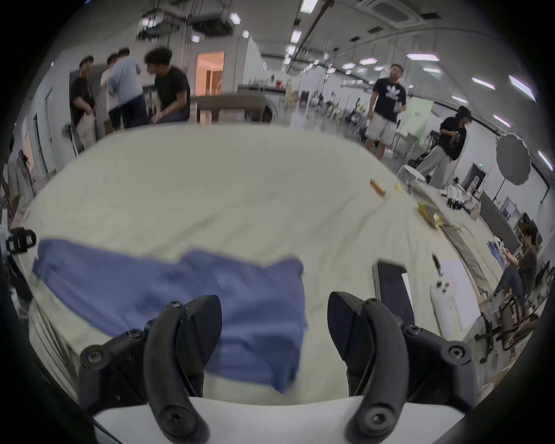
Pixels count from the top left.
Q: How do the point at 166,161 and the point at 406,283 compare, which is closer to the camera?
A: point at 406,283
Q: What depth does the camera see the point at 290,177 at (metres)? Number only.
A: 0.439
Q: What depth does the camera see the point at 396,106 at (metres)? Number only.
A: 1.470
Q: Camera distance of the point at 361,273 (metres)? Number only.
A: 0.256
